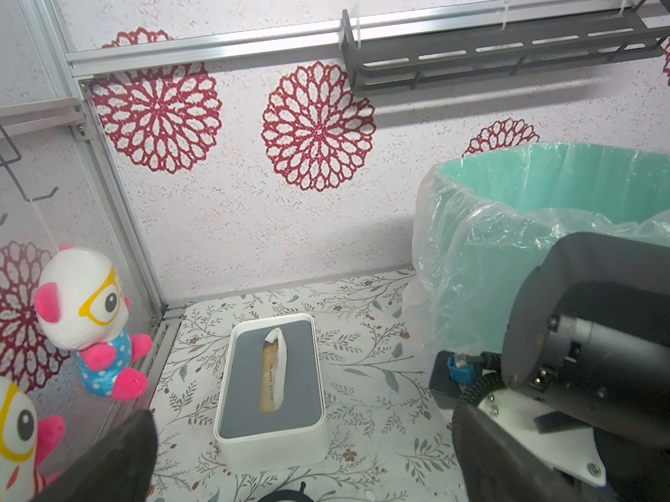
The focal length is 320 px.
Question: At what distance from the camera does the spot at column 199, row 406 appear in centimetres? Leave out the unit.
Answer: 41.8

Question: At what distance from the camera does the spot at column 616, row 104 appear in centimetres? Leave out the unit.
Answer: 63.6

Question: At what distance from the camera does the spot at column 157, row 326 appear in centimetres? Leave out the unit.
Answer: 57.5

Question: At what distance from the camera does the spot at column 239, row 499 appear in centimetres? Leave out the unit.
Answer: 32.7

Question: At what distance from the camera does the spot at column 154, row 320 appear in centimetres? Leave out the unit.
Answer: 59.5

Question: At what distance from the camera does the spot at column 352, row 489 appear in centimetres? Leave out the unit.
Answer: 33.1

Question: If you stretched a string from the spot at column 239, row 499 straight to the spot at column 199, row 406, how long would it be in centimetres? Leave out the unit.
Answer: 13.3

